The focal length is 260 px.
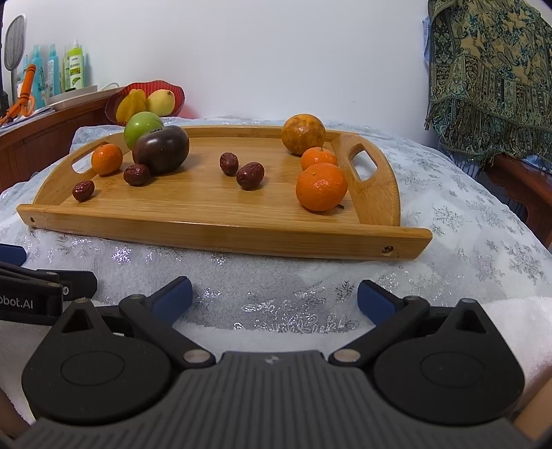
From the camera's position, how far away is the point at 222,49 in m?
0.608

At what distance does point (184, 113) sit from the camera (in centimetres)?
71.7

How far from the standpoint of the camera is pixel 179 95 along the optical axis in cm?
58.7

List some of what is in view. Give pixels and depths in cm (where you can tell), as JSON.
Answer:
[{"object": "dark purple tomato", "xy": [162, 149], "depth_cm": 23.7}, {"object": "patterned cloth", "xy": [489, 76]}, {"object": "red bowl", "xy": [112, 107], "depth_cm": 52.8}, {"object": "bamboo tray", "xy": [221, 235], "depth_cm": 16.1}, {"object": "green apple", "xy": [141, 128]}]

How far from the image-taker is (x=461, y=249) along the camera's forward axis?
0.595ft

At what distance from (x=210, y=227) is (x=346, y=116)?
2.159ft

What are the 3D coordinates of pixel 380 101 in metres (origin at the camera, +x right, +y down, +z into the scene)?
(0.310, -0.346, 0.644)

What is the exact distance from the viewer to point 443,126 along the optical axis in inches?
19.86

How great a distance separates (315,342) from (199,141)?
32.4cm

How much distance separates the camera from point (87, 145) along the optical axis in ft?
0.884

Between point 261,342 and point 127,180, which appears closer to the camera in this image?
point 261,342

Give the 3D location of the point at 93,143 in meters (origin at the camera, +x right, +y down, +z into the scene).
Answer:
(-0.249, -0.107, 0.281)

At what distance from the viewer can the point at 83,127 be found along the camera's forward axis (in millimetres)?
421

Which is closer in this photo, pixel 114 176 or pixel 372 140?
pixel 114 176

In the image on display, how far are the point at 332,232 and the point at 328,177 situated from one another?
0.174 feet

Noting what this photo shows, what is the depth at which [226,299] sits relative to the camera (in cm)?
14.4

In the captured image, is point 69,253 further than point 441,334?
Yes

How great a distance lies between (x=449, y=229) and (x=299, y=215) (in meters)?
0.148
